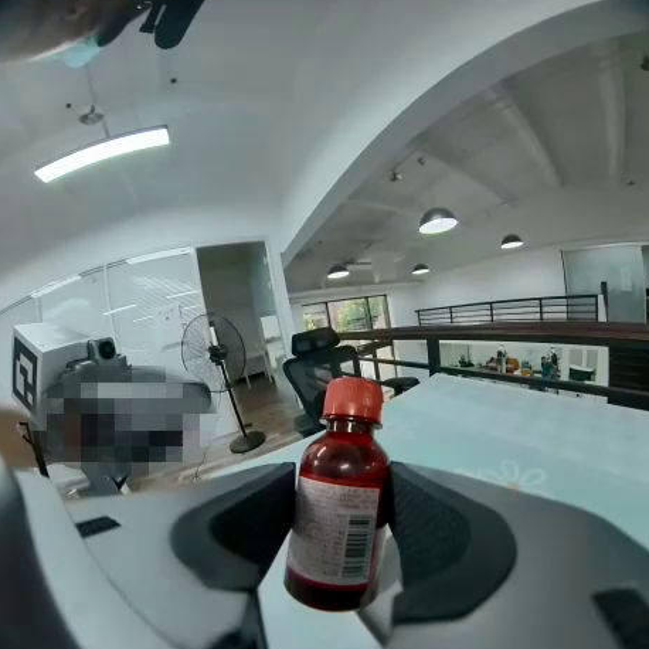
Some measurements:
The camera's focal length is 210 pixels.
The red cap at pixel (353, 401) has a width of 1.9 centimeters.
The longest measurement of the red cap at pixel (353, 401) is around 2.8 centimeters.
